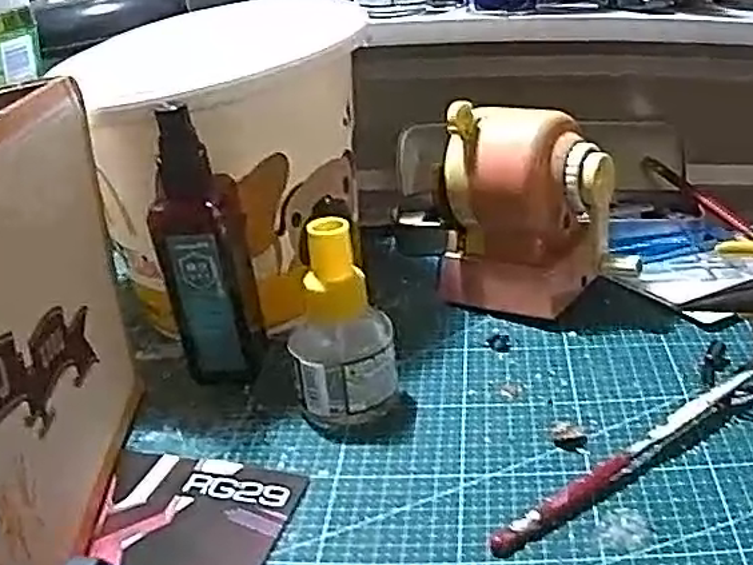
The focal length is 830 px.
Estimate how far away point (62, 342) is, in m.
0.281
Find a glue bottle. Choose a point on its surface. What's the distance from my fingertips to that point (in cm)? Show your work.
Where the fingertips would meet: at (477, 548), depth ≈ 13.1 cm
Glue bottle: at (345, 343), depth ≈ 33.7 cm
Ahead = object depth − fingertip depth = 33.7 − 13.1 = 20.6 cm
Right of the fingertips ≈ -5.5 cm
Down from the fingertips ≈ -3.0 cm
Straight-line distance = √(ahead² + right² + down²) = √(20.6² + (-5.5)² + (-3.0)²) = 21.5 cm
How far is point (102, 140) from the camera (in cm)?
33.6
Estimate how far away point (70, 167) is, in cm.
29.9
